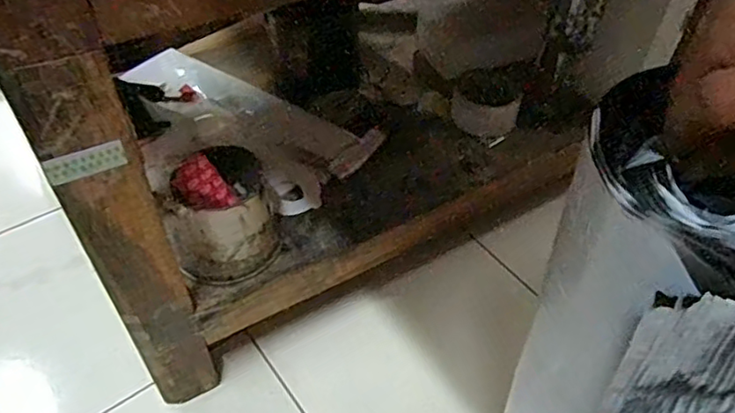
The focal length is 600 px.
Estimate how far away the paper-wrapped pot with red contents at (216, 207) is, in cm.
55.1
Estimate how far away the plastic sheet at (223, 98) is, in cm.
73.8
